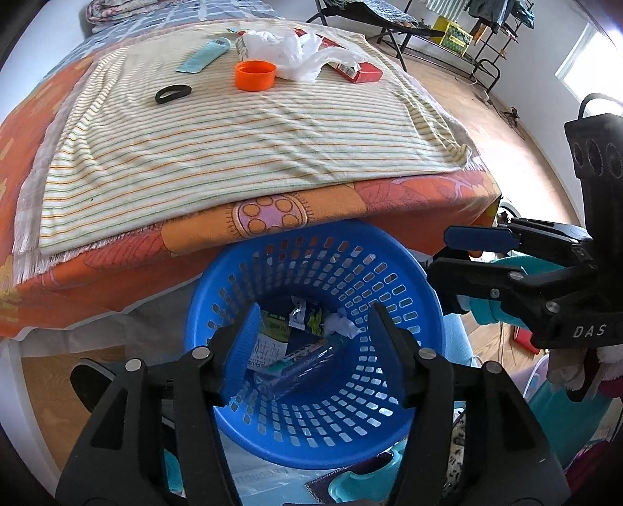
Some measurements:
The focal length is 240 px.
Which sits in front relative to the camera, the point at (345, 86) or the point at (310, 403)? Reply in plain English.
The point at (345, 86), it seems.
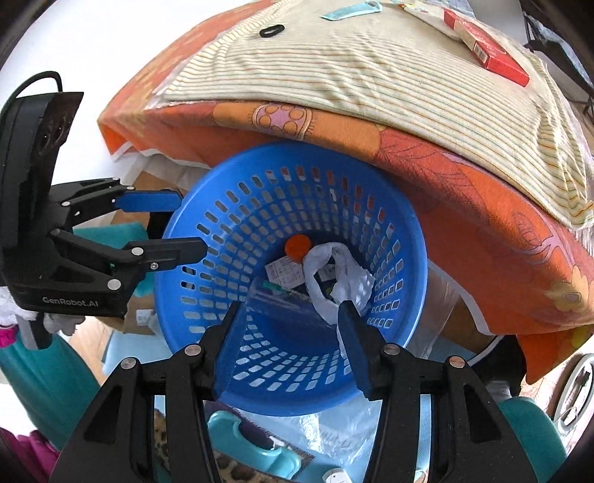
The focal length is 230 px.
Which sits in front relative to the camera, the point at (305, 216) or the point at (131, 176)? Reply in plain English.
The point at (305, 216), it seems.
